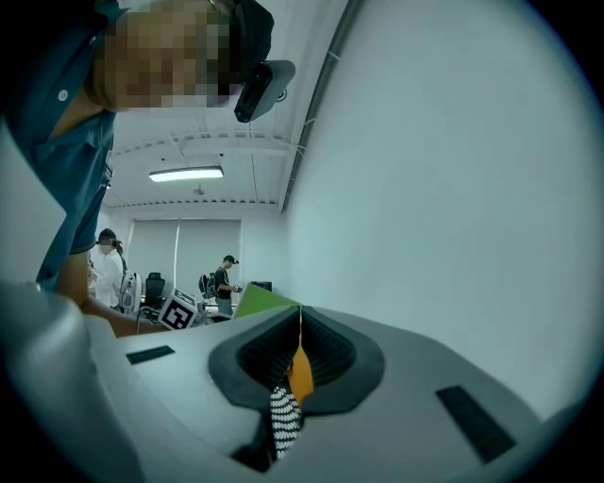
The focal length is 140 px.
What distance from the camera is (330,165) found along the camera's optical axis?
87.6 cm

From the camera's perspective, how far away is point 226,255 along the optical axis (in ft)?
9.62

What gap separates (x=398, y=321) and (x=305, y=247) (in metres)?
1.22

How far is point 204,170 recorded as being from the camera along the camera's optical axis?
1.45 metres

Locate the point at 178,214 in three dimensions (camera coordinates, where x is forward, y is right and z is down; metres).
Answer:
(2.715, -2.936, -0.568)

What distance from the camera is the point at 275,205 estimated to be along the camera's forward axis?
322.7cm

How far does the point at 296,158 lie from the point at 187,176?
1.50 metres

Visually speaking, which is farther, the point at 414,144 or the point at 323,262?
the point at 323,262

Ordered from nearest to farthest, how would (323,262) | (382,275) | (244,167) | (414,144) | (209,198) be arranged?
1. (414,144)
2. (382,275)
3. (323,262)
4. (244,167)
5. (209,198)

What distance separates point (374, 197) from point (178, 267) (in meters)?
3.88

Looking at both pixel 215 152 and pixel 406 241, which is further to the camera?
pixel 215 152

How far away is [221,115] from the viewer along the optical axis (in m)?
1.10

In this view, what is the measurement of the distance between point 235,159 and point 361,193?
1.96 m

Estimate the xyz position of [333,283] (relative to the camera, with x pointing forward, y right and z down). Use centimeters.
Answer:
(82.9, 18.4, 27.2)

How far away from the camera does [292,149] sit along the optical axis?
1496mm

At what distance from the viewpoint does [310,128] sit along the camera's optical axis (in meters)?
1.31

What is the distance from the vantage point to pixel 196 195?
2529 millimetres

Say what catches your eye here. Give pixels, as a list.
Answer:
- green cover [257, 303]
